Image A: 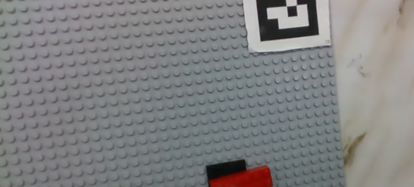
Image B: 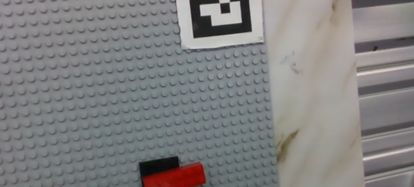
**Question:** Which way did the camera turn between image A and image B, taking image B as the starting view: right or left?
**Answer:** Left.

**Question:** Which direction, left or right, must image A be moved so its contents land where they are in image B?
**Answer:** Left.

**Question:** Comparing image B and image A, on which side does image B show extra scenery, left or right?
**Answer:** Right.

